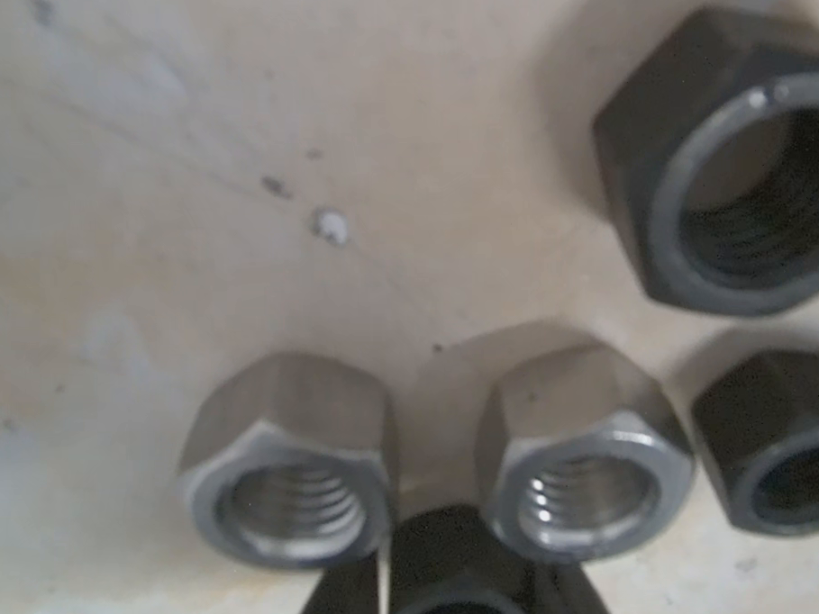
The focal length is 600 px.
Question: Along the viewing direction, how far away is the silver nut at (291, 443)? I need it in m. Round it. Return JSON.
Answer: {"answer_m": 0.06}

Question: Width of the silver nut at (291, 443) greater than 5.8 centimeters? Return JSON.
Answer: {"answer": false}

